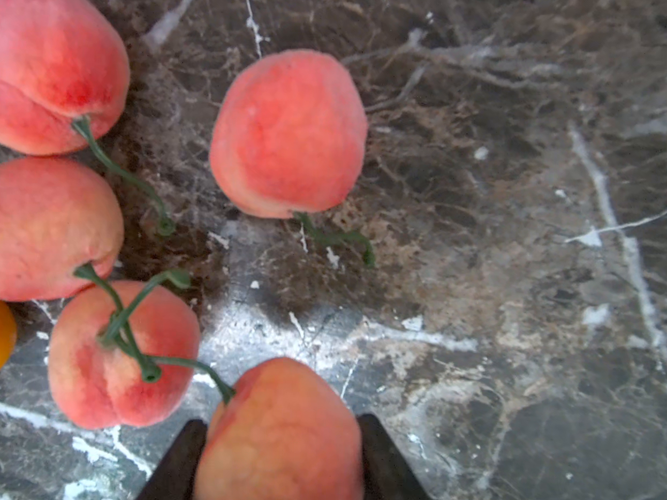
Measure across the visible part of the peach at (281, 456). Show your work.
Actual size ≈ 3.3 cm
Edge pixels: (201, 456), (361, 456)
Size in the image = 361 - 201 = 160 px
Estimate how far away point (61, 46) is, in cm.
8.3
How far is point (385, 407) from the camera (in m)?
0.139
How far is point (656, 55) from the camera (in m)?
0.107
